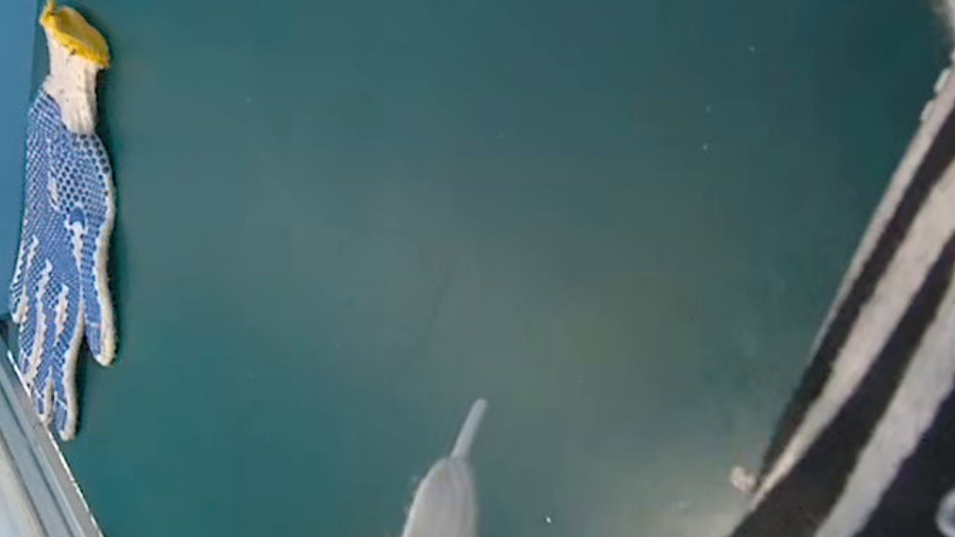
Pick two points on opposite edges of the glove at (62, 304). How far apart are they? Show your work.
Real size ≈ 17.3 cm
Opposite edges: (59, 104), (65, 439)
Apparent size = √((65 − 59)² + (439 − 104)²) = 335 px
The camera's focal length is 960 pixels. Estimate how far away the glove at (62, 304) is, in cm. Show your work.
Depth = focal length × real size ÷ apparent size = 960 × 17.3 ÷ 335 = 49.6 cm
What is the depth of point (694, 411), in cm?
21.1
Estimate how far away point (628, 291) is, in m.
0.224
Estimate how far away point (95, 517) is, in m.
0.526
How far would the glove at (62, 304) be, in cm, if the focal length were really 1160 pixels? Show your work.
Depth = focal length × real size ÷ apparent size = 1160 × 17.3 ÷ 335 = 59.9 cm
